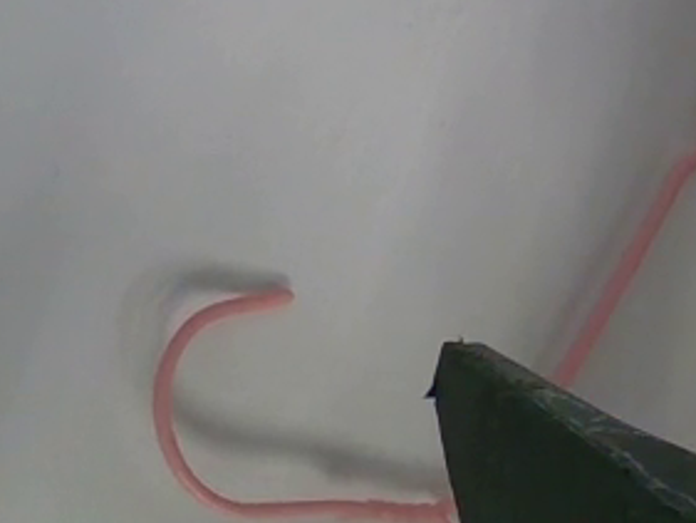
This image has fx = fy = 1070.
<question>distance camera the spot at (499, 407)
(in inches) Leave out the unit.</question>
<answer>5.1</answer>
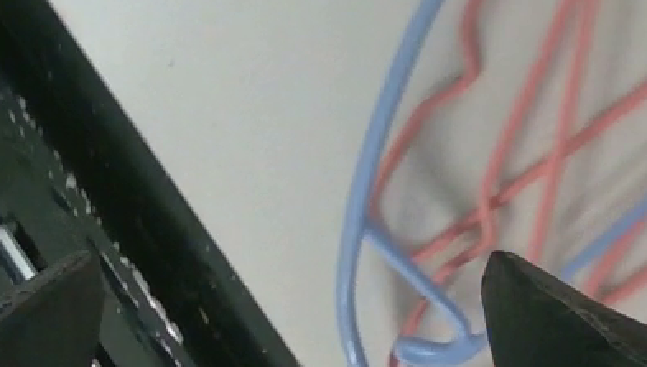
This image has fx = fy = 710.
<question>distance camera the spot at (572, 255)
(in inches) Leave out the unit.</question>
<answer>10.2</answer>
